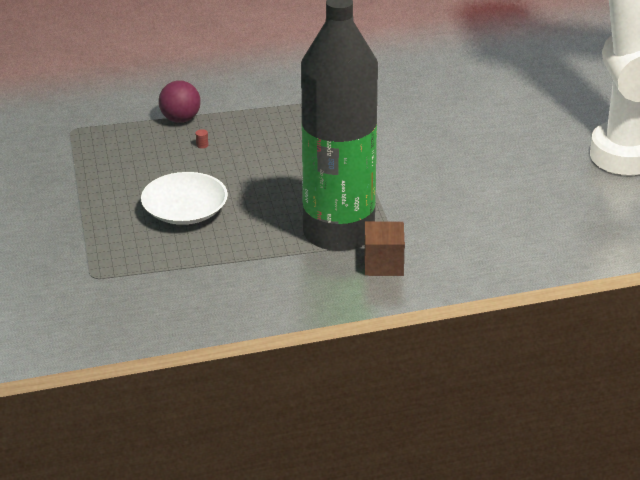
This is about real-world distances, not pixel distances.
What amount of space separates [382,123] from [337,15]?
406mm

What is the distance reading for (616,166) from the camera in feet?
6.667

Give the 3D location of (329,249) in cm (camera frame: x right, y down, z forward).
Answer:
(1.1, 1.1, 191.1)

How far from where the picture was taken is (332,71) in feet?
5.815

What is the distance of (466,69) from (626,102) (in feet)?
1.074

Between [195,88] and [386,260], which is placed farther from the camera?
[195,88]

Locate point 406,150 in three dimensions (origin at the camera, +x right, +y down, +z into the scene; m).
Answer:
(0.114, -0.118, 2.092)

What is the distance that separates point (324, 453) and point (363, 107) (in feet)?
1.320

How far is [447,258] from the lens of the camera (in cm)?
189.9

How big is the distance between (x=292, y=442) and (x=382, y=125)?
63.1 cm

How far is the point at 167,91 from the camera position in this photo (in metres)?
2.116

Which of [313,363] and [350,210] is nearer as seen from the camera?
[313,363]

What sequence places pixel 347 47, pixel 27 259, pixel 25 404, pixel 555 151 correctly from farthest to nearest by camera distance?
pixel 555 151 > pixel 27 259 > pixel 347 47 > pixel 25 404

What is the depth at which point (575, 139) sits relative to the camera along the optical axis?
2.112 meters

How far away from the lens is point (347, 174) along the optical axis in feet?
6.057

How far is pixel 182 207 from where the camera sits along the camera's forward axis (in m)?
1.979

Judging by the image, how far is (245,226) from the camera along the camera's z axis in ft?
6.404
